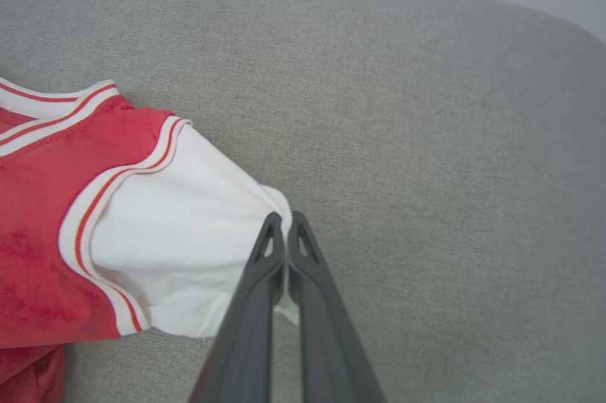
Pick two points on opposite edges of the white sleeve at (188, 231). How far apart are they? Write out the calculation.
Physical span ~ 9.2 cm
Edges: (137, 300), (237, 166)
Span in the image = sqrt((237 - 137)**2 + (300 - 166)**2) = 167 px
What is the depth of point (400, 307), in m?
0.178
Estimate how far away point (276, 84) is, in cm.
22.4
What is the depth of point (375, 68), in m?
0.231
